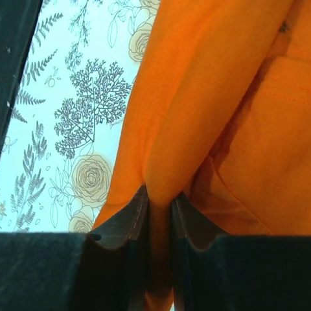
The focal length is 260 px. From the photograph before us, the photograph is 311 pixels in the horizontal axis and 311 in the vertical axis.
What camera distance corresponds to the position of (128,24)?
0.18 meters

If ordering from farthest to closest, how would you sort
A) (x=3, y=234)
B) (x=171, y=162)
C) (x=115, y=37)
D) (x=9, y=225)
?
(x=9, y=225), (x=115, y=37), (x=171, y=162), (x=3, y=234)

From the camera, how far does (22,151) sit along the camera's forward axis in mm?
230

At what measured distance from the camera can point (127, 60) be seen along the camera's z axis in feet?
0.60

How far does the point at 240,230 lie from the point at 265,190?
0.03m

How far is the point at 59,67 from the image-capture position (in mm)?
213

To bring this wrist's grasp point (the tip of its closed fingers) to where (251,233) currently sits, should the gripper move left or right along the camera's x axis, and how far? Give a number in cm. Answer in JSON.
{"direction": "right", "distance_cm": 4.7}

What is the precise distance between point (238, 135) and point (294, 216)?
0.164 ft

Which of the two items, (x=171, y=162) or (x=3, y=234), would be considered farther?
(x=171, y=162)

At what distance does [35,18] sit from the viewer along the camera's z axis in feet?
0.75

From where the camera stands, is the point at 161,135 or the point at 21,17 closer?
the point at 161,135

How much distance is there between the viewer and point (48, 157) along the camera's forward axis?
0.709ft

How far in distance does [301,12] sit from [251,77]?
0.04 metres

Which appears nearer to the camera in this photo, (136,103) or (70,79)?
(136,103)

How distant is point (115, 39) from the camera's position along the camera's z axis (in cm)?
18.9

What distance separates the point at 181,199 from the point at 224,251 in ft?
0.27

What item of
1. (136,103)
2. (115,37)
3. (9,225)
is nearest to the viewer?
(136,103)

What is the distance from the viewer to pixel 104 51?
0.633 ft

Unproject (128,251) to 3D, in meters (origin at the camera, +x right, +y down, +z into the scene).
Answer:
(-0.006, 0.022, 0.058)

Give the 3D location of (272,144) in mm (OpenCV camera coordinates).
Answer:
(60, -6, 129)

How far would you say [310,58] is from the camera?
12.6 cm

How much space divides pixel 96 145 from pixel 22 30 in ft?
0.46

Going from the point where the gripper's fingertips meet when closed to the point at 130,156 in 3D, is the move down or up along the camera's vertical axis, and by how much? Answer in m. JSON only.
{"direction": "up", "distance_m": 0.020}

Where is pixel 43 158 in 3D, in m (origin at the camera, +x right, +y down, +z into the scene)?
(-0.096, 0.003, 0.219)

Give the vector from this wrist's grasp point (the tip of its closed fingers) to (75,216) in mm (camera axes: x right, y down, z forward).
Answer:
(-66, 27, 53)

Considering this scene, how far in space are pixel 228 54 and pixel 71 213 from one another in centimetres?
16.3

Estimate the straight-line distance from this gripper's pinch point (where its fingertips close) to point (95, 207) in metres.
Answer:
0.07
